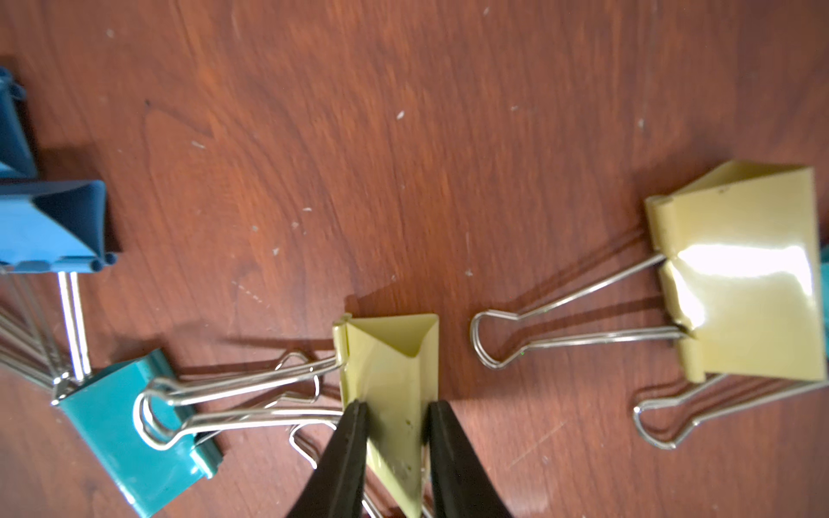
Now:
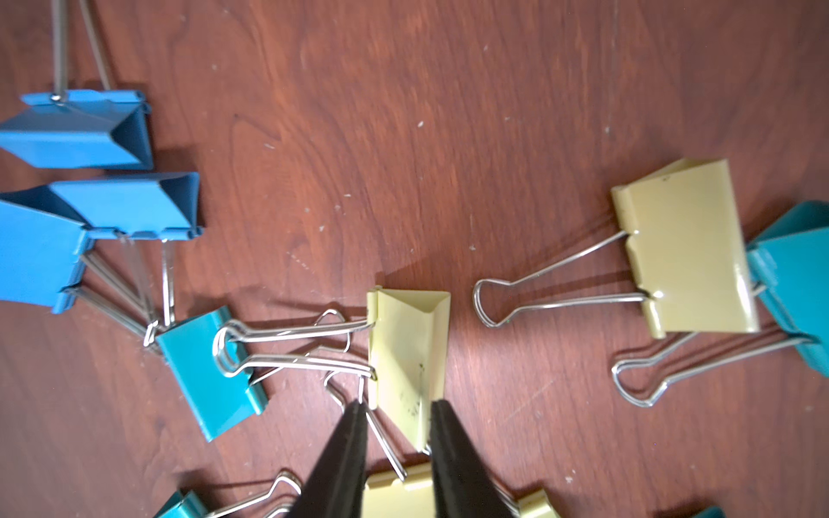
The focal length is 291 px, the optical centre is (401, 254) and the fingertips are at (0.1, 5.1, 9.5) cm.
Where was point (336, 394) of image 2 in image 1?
[306, 447]
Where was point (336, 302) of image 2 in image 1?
[300, 341]
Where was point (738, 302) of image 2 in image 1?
[810, 344]
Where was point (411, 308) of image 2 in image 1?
[392, 351]
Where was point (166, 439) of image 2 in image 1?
[101, 503]
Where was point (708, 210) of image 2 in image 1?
[777, 229]
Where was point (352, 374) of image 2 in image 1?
[324, 424]
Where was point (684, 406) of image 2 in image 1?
[710, 446]
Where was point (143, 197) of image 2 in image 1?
[20, 221]
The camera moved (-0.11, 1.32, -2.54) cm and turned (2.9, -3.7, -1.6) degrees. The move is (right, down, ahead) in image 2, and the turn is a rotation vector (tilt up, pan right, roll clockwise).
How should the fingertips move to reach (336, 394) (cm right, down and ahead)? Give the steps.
In image 1: (306, 447)
Lens distortion: small
Without the rotation = (306, 447) rotated by (-2.9, 3.7, 1.6) degrees = (318, 462)
Shift in y = 462 − 394 = 68 px
Pixels from centre = 462 − 254 = 208 px
Depth = (focal length × move down − pixels from centre × move ahead) / shift = (291 × 1.32 − 208 × (-2.54)) / 68 = (384.12 − (-528.32)) / 68 = 912.44 / 68 = 13.4 cm
Right of the camera ≈ -3.0 cm
Down from the camera ≈ 6.0 cm
Offset = (right, down, depth) − fingertips = (-3.0, 6.0, 13.4) − (0.1, 5.1, 9.5) = (-3.1, 0.9, 3.9) cm
Between the fingers? no
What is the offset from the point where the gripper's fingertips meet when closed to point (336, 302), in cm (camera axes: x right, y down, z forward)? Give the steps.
In image 1: (300, 341)
Lens distortion: small
Without the rotation = (300, 341) rotated by (-2.9, 3.7, 1.6) degrees = (317, 353)
Shift in y = 353 − 302 = 51 px
Pixels from centre = 353 − 254 = 99 px
Depth = (focal length × move down − pixels from centre × move ahead) / shift = (291 × 1.32 − 99 × (-2.54)) / 51 = (384.12 − (-251.46)) / 51 = 635.58 / 51 = 12.5 cm
Right of the camera ≈ -2.8 cm
Down from the camera ≈ 1.9 cm
Offset = (right, down, depth) − fingertips = (-2.8, 1.9, 12.5) − (0.1, 5.1, 9.5) = (-2.9, -3.2, 3.0) cm
Between the fingers? no
